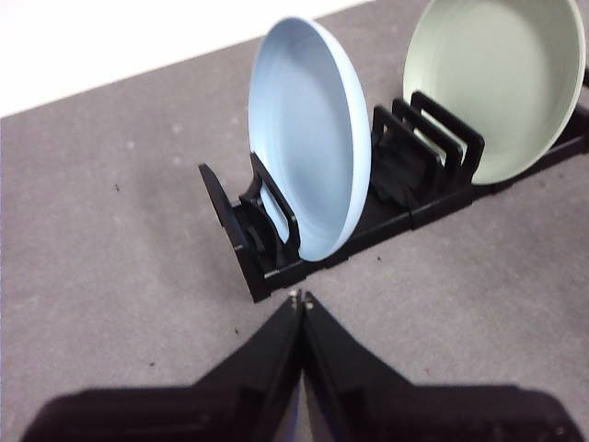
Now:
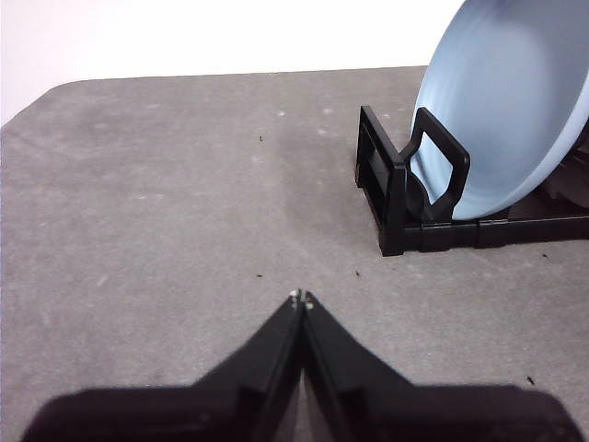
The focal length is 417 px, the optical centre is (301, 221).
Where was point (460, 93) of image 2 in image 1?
[284, 123]
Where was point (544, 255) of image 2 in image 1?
[378, 258]
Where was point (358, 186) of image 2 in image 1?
[222, 226]
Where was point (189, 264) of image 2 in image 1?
[85, 374]
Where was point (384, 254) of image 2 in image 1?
[255, 301]
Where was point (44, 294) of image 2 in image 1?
out of view
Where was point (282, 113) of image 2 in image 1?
[131, 145]
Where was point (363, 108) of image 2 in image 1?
[200, 164]
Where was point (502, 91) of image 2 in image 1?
[313, 130]
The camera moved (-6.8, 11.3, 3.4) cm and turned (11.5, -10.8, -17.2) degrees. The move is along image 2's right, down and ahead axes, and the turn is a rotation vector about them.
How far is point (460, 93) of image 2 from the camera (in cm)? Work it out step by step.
In image 1: (284, 123)
Lens distortion: small
Corrected for the turn = (284, 123) rotated by (-11.5, 10.8, 17.2) degrees = (379, 218)
Disparity in y = 218 - 93 = 125 px
Pixels from centre = 218 - 221 = -3 px
Depth = (focal length * move down - pixels from centre * move ahead) / disparity = (417 * 11.3 - (-3) * 3.4) / 125 = (4712.1 - (-10.2)) / 125 = 4722.3 / 125 = 37.8 cm
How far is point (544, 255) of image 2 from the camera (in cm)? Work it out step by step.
In image 1: (378, 258)
Lens distortion: small
Corrected for the turn = (378, 258) rotated by (-11.5, 10.8, 17.2) degrees = (438, 385)
Disparity in y = 385 - 255 = 130 px
Pixels from centre = 385 - 221 = 164 px
Depth = (focal length * move down - pixels from centre * move ahead) / disparity = (417 * 11.3 - 164 * 3.4) / 130 = (4712.1 - 557.6) / 130 = 4154.5 / 130 = 32.0 cm
